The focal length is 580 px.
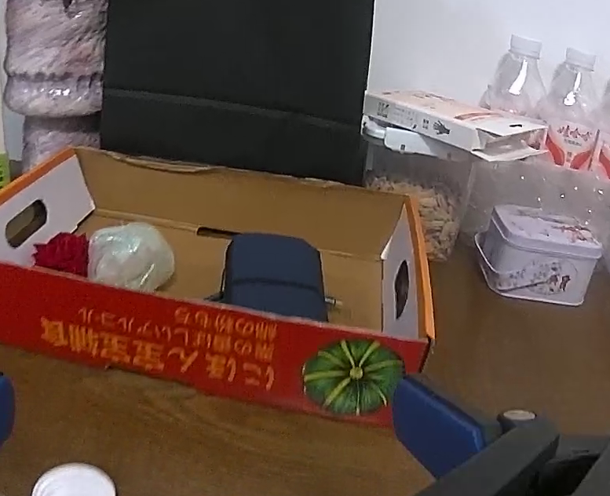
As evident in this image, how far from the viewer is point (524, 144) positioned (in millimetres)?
501

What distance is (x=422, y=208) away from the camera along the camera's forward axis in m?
0.547

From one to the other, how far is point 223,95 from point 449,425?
46.0 cm

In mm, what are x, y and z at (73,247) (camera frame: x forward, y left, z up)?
(435, 181, 0)

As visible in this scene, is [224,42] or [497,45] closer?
[224,42]

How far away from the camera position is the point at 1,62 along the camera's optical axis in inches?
20.95

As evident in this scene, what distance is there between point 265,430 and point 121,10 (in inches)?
15.80

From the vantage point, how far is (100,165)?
54.0 cm

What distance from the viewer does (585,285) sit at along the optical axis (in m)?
0.522

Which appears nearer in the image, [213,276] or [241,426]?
[241,426]

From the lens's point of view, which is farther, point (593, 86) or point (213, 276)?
point (593, 86)

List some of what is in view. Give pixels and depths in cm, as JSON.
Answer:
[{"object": "tin", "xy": [538, 255], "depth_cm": 50.8}, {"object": "orange cardboard box", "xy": [173, 353], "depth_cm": 34.5}, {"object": "pale iridescent ball", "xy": [130, 255], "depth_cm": 40.4}, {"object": "dark blue case", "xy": [273, 275], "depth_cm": 40.8}]

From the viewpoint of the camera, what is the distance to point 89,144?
0.590m

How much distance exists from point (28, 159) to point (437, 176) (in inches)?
16.96

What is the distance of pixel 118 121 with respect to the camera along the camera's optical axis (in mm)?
547

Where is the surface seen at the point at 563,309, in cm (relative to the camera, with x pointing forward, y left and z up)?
(51.9, -24.9, -5.8)

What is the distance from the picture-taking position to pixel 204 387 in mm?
355

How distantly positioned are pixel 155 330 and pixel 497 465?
0.935ft
